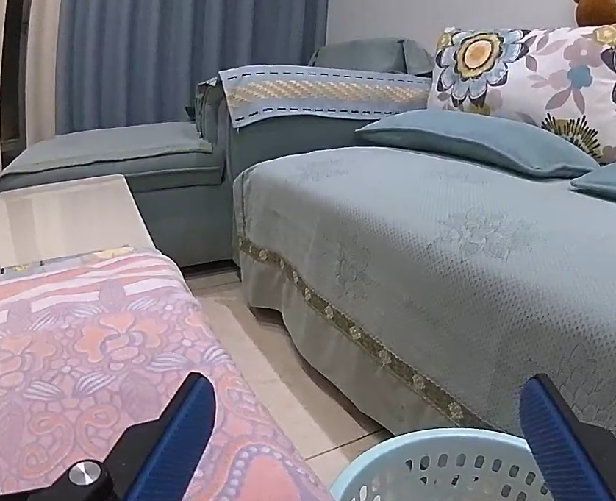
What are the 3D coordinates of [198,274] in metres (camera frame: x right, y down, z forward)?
(-0.369, 0.077, 1.498)

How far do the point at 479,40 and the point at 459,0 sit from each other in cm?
53.4

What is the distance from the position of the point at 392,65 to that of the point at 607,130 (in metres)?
1.087

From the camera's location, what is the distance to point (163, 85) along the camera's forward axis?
2.138 metres

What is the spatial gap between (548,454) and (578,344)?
365 millimetres

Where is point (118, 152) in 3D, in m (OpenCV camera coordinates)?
(-0.579, -0.294, 1.268)

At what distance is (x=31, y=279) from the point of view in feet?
1.469

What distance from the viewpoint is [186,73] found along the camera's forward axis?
2.164m

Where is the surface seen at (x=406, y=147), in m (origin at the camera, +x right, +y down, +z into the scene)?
(0.249, -0.266, 1.125)

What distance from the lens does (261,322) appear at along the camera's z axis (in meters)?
1.189

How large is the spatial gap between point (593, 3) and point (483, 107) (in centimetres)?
49.0

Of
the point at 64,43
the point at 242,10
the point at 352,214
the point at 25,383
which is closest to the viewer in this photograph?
the point at 25,383

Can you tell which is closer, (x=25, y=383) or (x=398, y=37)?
(x=25, y=383)

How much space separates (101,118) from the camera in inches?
80.81

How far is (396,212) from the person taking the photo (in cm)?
66.9

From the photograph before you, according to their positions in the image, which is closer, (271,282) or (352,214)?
(352,214)

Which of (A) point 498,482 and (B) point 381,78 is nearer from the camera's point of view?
(A) point 498,482

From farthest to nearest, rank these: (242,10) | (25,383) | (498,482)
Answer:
(242,10) → (498,482) → (25,383)

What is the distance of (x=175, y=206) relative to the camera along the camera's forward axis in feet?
4.344

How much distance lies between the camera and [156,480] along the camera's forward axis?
7.6 cm

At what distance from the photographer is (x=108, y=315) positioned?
37.4 cm

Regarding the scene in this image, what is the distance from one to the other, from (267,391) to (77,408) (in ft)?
2.274
